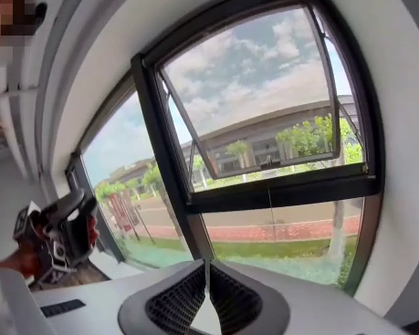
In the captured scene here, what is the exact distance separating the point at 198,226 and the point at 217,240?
0.172m

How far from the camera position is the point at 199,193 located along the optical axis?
0.697m

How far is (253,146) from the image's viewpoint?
617mm

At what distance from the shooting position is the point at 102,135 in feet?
3.302

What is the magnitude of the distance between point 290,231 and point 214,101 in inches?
28.82

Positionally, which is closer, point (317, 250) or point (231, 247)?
point (317, 250)

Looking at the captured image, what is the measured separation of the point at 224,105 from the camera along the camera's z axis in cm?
61.9

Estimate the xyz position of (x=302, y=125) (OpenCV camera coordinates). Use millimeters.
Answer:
(382, -186, 516)

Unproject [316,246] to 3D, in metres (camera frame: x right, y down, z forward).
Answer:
(0.575, 0.394, 0.547)

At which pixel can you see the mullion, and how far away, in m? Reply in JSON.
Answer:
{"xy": [171, 175], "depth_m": 0.671}

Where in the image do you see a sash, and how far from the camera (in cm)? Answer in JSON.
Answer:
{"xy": [259, 93], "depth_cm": 55.4}

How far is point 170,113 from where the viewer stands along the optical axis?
0.697 meters

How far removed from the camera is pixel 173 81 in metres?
0.655

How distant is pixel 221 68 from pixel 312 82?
384 mm

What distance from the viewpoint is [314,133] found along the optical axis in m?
0.501

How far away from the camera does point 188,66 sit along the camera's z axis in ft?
1.978

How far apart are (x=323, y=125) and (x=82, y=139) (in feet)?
6.126

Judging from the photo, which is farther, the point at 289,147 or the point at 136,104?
the point at 136,104
